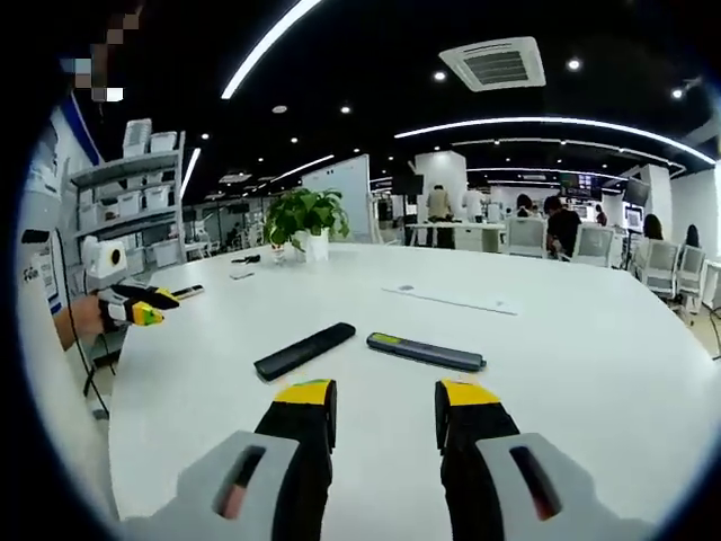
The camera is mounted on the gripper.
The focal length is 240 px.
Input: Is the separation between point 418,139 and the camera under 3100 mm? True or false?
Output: false
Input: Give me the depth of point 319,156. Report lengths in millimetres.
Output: 5012 mm or so.
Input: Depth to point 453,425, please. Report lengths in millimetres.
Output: 72 mm.
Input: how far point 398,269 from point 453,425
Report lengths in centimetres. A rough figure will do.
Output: That's roughly 64 cm.
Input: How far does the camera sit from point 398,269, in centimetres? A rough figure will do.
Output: 71 cm from the camera.
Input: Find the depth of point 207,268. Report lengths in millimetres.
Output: 945 mm.
